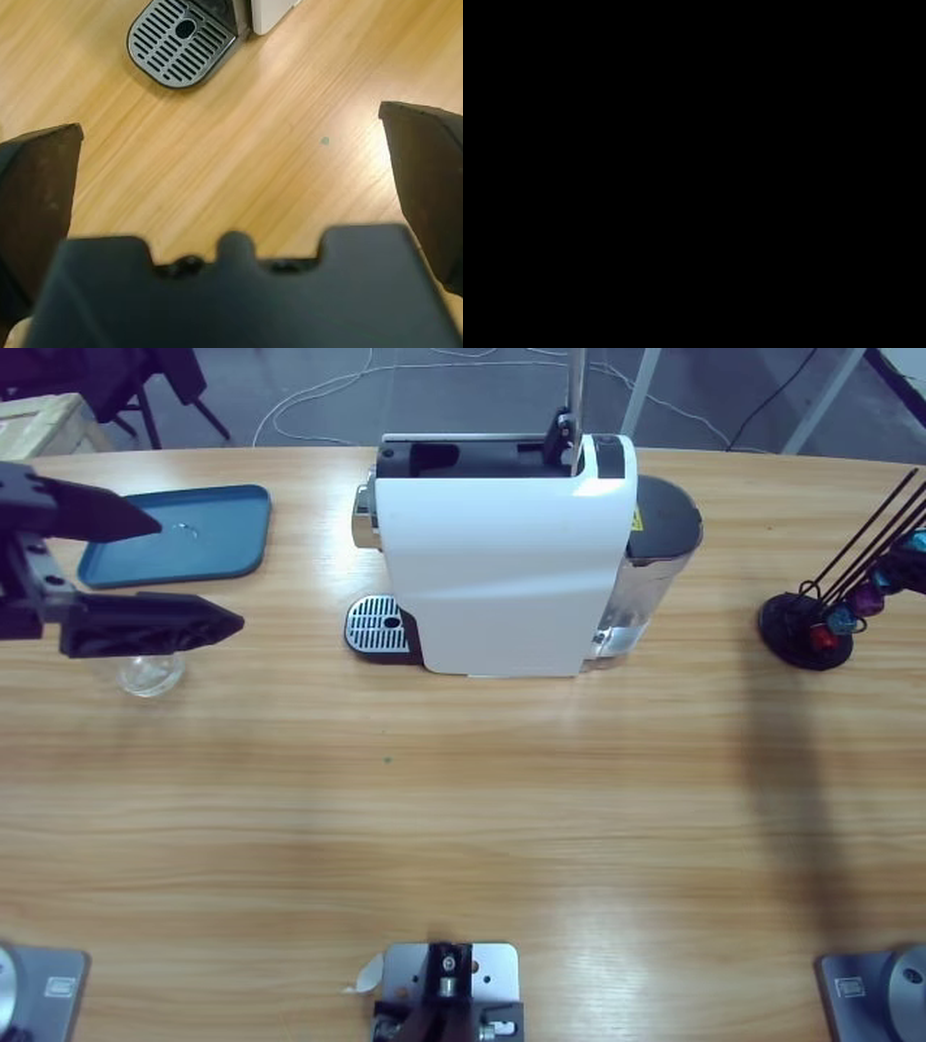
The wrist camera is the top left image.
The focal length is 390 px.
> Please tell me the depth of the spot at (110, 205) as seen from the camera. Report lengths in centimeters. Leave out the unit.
35.3
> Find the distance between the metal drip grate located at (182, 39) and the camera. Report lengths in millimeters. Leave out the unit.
335
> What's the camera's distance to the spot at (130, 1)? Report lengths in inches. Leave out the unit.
14.6
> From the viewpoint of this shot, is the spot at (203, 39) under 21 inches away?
yes
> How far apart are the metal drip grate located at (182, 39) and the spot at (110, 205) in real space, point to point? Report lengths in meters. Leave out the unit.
0.162
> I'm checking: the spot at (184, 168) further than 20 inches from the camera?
no
